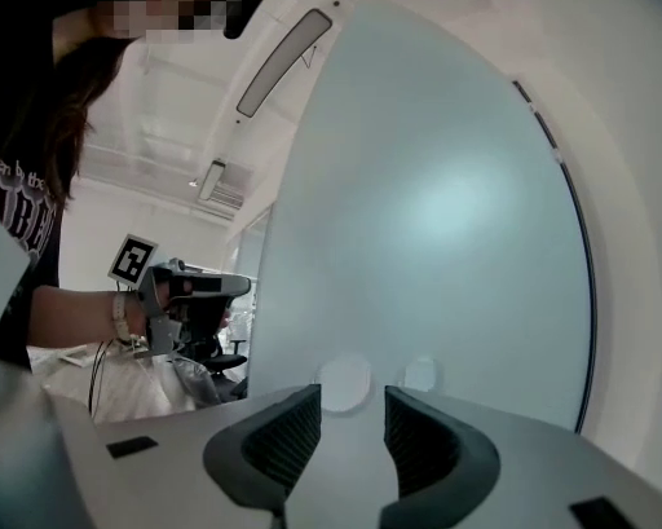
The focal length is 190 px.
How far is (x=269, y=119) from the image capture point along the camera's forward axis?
262.1cm

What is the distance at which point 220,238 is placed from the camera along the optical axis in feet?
13.559

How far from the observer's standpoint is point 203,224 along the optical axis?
12.819 ft

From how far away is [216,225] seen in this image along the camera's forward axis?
4069 mm

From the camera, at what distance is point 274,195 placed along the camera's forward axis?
8.228 ft

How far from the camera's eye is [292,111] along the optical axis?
2.486 metres

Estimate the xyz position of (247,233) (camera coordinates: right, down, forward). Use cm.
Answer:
(-131.9, -50.3, 304.1)

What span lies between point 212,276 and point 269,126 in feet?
11.055

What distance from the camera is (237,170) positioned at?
142.85 inches

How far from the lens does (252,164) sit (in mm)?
3553

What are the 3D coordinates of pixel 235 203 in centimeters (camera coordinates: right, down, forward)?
(-200.1, -129.7, 396.1)

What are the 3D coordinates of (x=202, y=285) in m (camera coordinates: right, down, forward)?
(-0.182, 0.025, 0.255)

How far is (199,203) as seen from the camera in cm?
377.6
